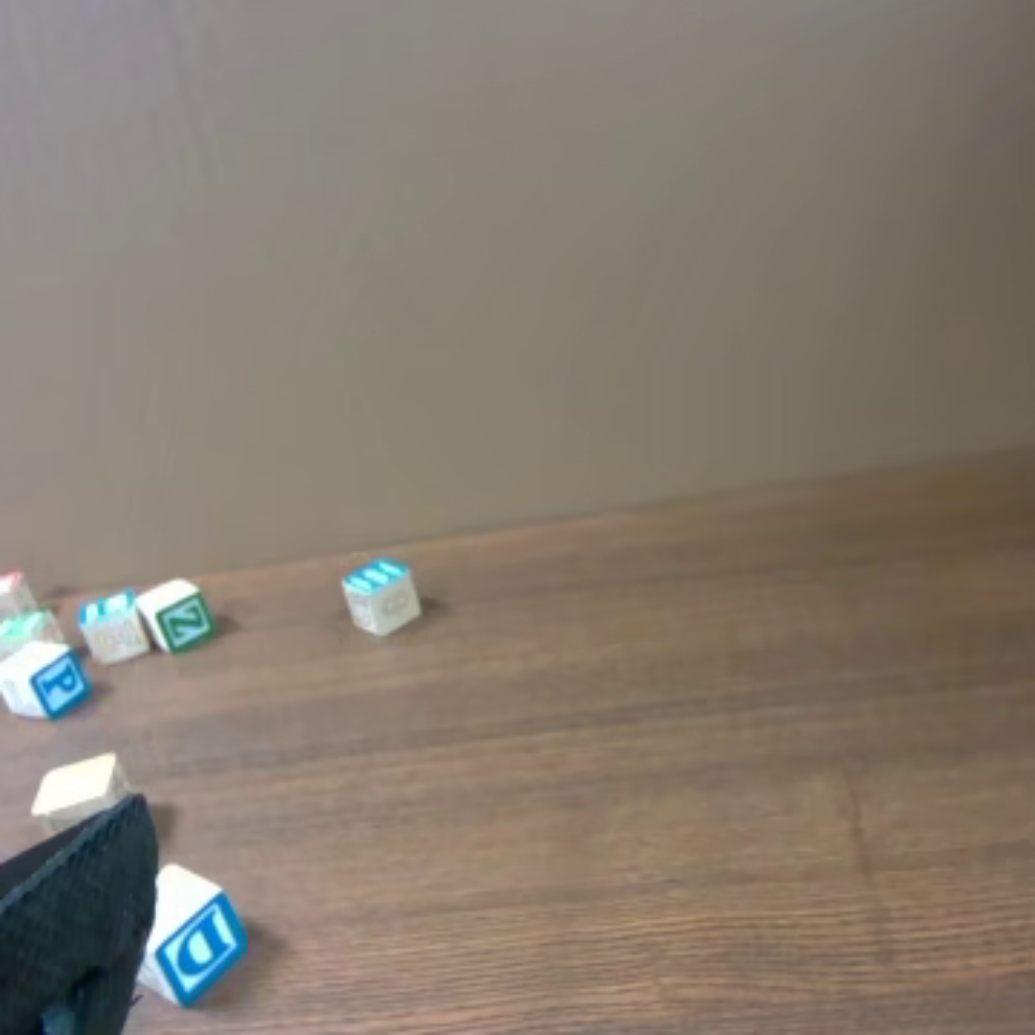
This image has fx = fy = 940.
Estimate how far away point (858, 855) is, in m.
0.332
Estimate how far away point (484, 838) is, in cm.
36.8
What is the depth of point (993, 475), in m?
0.593
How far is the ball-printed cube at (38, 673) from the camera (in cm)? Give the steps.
Actual size ≈ 4.0 cm
Opposite edges: (26, 649), (58, 713)
Size in the image = sqrt((58 - 26)^2 + (713 - 649)^2) = 72 px
Distance from the camera = focal length * actual size / size in the image = 940 * 4.0 / 72 = 52.2 cm
